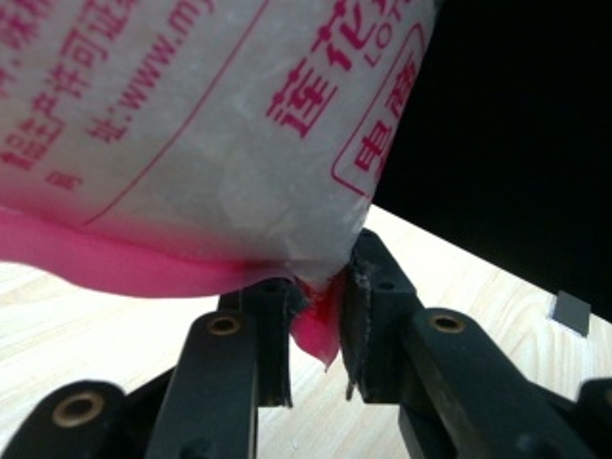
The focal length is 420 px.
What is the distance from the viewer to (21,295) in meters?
0.165

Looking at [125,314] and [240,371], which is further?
[125,314]

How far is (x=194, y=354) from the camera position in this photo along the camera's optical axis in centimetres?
6.3

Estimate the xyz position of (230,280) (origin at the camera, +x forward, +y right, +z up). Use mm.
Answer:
(79, -15, -10)

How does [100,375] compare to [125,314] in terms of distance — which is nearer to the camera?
[100,375]

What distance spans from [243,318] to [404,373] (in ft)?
0.107

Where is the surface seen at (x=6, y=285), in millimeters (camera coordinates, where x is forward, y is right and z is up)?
(168, -128, -24)

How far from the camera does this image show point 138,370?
0.151m

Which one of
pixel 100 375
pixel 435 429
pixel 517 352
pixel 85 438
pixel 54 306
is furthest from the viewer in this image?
pixel 517 352

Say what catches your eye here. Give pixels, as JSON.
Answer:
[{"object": "bag", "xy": [157, 123]}]

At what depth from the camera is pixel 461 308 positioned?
0.231 metres

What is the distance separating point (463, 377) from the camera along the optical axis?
0.198 ft

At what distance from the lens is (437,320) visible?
76 mm

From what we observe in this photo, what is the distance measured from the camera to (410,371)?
78 millimetres

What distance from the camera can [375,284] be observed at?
0.262ft

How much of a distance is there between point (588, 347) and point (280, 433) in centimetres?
17.8

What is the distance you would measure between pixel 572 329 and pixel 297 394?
16.9 centimetres

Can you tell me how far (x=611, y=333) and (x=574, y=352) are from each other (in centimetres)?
4.1
